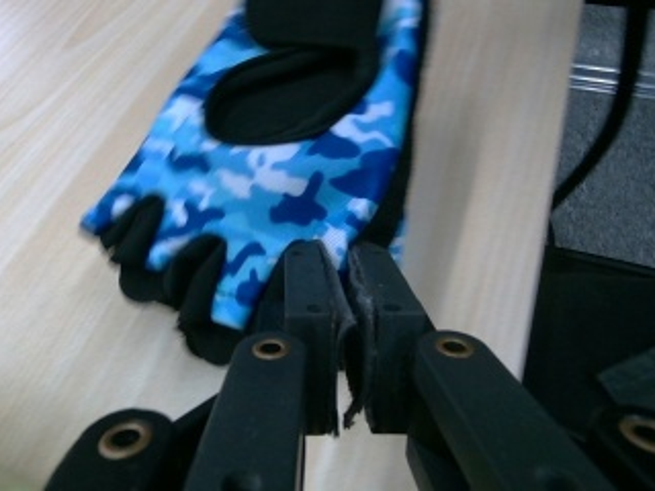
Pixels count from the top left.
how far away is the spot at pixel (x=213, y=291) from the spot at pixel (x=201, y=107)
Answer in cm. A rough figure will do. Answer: I'd say 5 centimetres.
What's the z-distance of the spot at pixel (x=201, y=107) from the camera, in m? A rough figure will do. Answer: 0.12 metres from the camera.
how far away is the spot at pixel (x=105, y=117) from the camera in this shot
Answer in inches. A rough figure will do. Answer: About 8 inches.
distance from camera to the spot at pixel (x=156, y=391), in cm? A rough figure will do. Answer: About 14 centimetres from the camera.
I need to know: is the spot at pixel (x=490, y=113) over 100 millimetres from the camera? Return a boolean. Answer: True
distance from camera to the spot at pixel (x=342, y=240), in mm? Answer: Looks like 105 millimetres.
